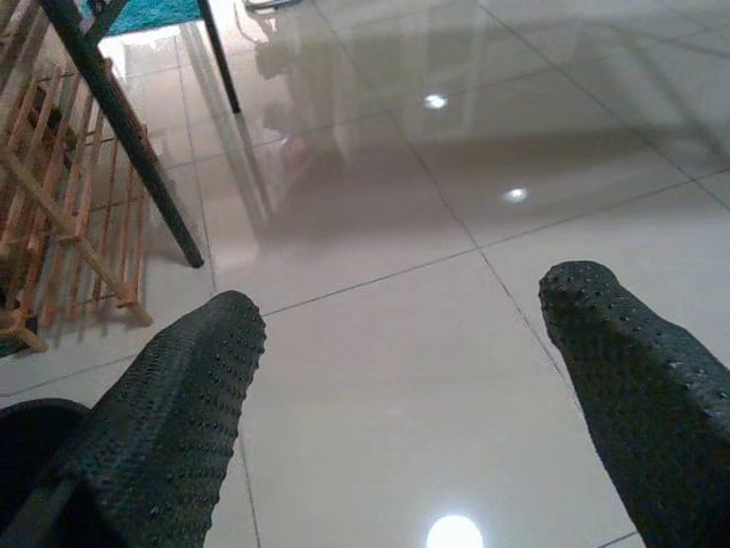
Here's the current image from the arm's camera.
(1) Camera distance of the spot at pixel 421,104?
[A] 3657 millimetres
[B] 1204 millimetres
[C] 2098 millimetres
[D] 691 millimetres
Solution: B
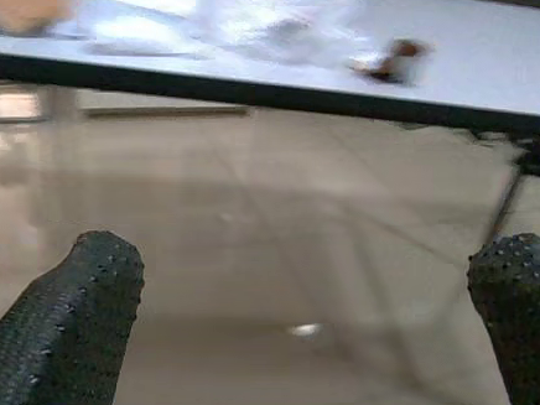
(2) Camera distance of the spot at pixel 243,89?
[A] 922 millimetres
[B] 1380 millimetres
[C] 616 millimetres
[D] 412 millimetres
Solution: D
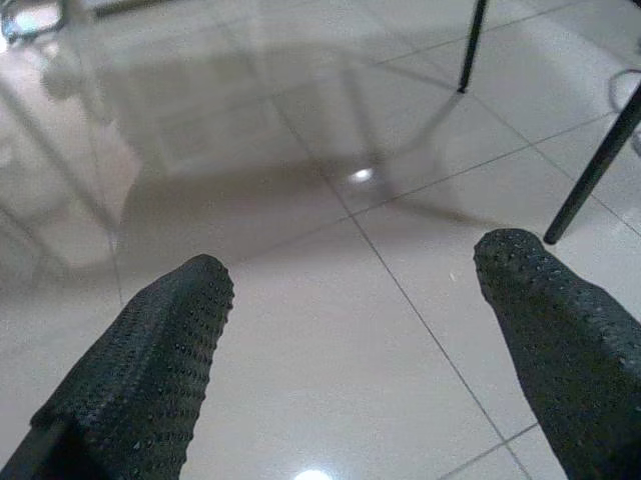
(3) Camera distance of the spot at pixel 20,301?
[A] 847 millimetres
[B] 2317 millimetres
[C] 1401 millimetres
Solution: A
